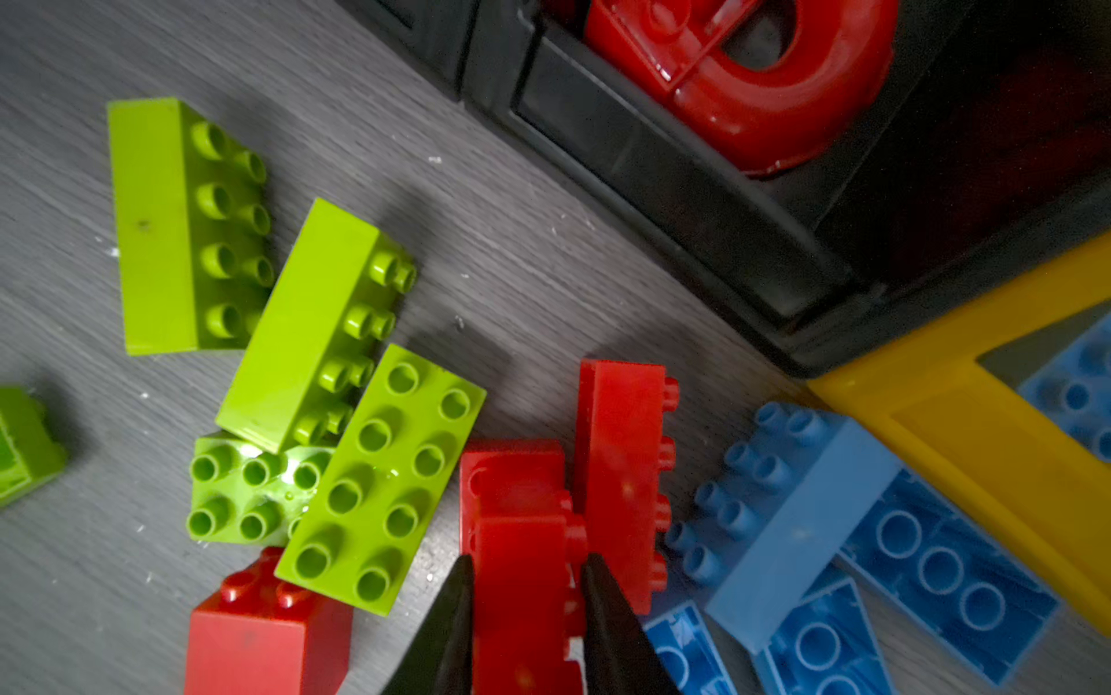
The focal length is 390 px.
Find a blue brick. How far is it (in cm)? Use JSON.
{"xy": [916, 548], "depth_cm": 11.7}
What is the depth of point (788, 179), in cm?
13.2
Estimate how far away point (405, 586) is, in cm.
13.6
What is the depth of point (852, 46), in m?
0.118
